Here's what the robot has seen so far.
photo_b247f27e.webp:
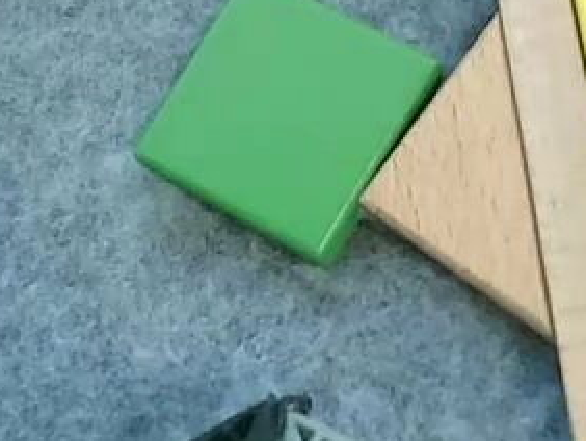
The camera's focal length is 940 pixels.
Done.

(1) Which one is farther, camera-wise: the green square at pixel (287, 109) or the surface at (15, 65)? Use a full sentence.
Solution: Comparing the green square at pixel (287, 109) with the surface at (15, 65), the object at greater depth is the surface at (15, 65).
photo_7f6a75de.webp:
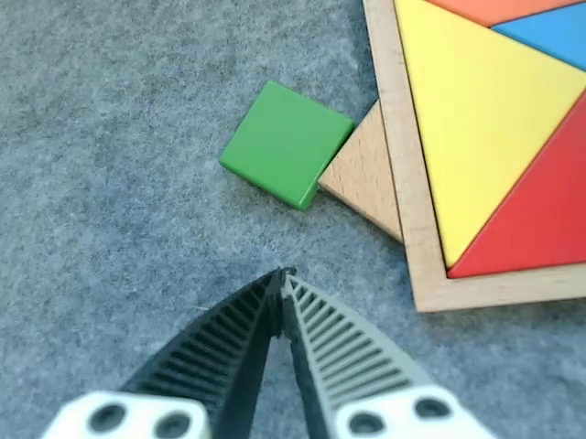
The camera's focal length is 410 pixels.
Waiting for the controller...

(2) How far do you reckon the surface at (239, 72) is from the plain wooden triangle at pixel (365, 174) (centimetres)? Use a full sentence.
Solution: A string stretched from the surface at (239, 72) to the plain wooden triangle at pixel (365, 174) would measure 7.0 centimeters.
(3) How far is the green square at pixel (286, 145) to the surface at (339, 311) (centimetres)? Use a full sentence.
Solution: The Euclidean distance from the green square at pixel (286, 145) to the surface at (339, 311) measures 6.5 centimeters.
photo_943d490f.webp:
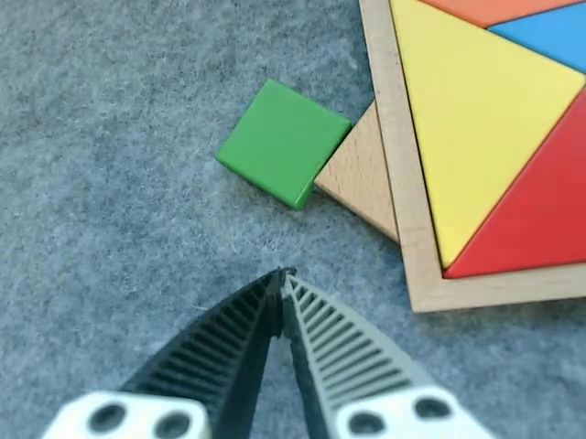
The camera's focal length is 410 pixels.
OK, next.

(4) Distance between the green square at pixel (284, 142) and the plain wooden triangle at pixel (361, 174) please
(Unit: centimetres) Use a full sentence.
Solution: The plain wooden triangle at pixel (361, 174) lies at a distance from the green square at pixel (284, 142) of about 2.8 centimeters.
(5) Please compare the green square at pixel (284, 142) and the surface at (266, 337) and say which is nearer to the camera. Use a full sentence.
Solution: In the comparison between the green square at pixel (284, 142) and the surface at (266, 337), the closer to the camera is the surface at (266, 337).
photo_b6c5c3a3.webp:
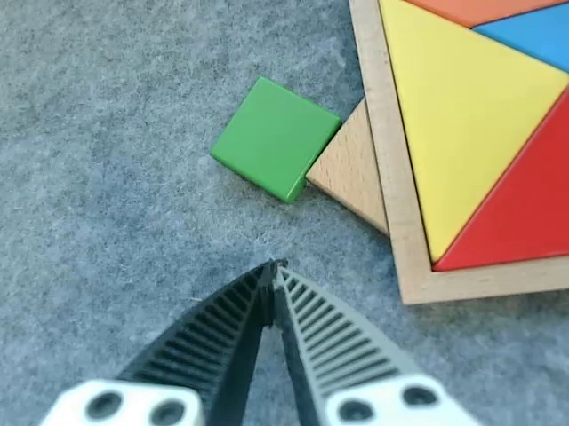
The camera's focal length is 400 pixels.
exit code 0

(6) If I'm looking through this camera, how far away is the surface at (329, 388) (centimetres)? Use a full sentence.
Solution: The picture puts the surface at (329, 388) at a depth of 7.8 centimeters.
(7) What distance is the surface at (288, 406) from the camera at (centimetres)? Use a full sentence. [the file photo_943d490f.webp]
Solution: The camera is separated from the surface at (288, 406) by 13.5 centimeters.
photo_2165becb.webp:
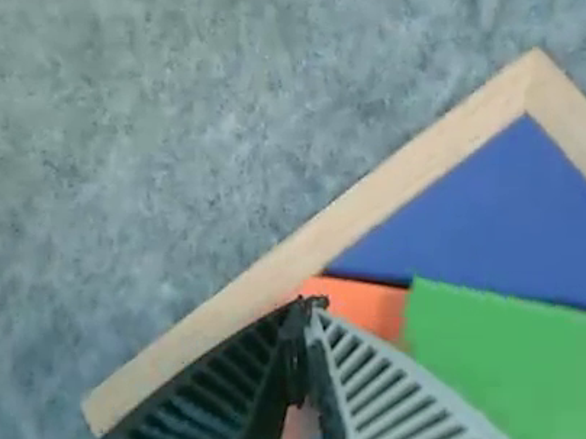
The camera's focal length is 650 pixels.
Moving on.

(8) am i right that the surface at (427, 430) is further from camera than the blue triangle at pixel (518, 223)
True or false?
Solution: false
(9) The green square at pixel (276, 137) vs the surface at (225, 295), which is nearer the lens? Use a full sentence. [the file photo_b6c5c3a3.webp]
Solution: Comparing how far the green square at pixel (276, 137) and the surface at (225, 295) are from the camera, the nearer is the surface at (225, 295).
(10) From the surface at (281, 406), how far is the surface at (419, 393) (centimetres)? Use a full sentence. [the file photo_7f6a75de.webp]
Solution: Taking depth into account, the surface at (281, 406) and the surface at (419, 393) are 7.6 centimeters apart.
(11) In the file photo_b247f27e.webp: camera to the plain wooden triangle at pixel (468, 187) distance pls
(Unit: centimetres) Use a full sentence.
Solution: The plain wooden triangle at pixel (468, 187) has a depth from the camera of 13.8 centimeters.
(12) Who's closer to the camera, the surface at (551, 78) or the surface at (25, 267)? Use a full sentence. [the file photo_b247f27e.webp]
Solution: Between the surface at (25, 267) and the surface at (551, 78), the nearer to the camera turns out to be the surface at (551, 78).
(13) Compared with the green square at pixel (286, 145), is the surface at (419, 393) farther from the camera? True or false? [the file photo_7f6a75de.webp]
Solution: false
